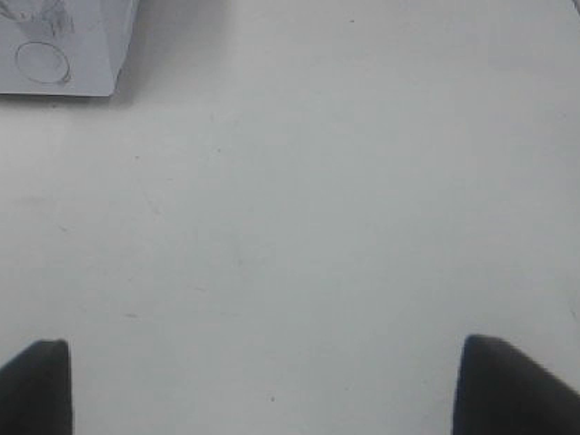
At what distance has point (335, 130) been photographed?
52.1 centimetres

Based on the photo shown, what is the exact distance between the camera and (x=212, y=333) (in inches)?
15.91

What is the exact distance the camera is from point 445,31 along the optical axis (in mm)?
611

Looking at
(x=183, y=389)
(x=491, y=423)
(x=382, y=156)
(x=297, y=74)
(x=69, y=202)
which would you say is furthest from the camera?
(x=297, y=74)

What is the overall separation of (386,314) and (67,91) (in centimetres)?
27.9

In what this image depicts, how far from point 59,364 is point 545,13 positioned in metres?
0.627

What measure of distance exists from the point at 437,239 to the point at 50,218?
9.97 inches

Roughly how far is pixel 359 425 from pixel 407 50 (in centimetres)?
33.8

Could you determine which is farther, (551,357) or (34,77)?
(34,77)

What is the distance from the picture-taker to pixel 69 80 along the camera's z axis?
0.494 metres

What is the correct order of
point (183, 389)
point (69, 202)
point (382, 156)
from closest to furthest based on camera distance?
1. point (183, 389)
2. point (69, 202)
3. point (382, 156)

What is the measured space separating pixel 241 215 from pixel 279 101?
120 millimetres

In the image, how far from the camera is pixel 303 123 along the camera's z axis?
525 mm

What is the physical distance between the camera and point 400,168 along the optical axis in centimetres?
50.0

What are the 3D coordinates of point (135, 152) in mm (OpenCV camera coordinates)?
(-111, -47, 495)

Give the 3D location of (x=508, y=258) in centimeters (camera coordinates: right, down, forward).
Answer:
(13.9, 2.6, 45.3)

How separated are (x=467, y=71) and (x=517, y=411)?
0.513m

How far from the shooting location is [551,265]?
1.481 feet

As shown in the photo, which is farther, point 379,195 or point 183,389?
point 379,195

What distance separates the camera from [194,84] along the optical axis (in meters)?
0.547

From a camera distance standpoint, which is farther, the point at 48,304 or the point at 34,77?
the point at 34,77

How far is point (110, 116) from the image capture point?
0.518 m

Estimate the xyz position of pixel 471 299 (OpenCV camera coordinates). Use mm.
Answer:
(111, 50, 431)
